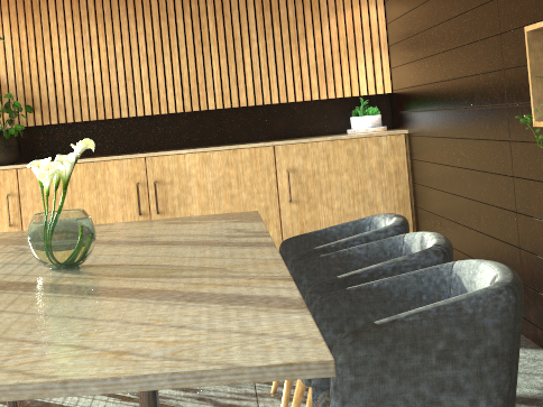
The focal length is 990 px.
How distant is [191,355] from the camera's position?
243cm

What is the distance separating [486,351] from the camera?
3.10 m

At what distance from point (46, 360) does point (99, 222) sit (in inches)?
275

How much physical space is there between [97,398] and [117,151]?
483 centimetres

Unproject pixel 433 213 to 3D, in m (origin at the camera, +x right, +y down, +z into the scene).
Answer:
(1.37, 0.08, 8.76)

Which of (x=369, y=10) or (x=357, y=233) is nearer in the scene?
(x=357, y=233)

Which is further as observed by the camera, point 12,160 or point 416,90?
point 12,160

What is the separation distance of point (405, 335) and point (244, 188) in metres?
6.43

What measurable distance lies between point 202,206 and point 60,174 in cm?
522

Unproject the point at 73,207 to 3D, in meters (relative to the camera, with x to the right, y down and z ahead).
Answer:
(-1.88, 0.05, 9.35)

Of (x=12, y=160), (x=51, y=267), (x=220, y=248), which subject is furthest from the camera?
(x=12, y=160)

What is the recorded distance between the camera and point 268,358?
2.36 meters

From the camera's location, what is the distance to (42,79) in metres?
9.83

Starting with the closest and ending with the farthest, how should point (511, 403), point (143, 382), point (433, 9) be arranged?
point (143, 382)
point (511, 403)
point (433, 9)

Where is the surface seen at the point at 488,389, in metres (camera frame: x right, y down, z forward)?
(0.64, 0.55, 3.12)

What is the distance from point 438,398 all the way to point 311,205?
21.0ft

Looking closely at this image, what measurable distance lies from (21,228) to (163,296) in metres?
6.37

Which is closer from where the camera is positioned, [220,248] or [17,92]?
[220,248]

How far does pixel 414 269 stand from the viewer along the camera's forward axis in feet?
13.1

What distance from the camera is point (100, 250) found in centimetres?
475

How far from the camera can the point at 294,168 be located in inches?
372

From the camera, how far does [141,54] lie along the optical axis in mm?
9873

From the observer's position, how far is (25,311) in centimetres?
322
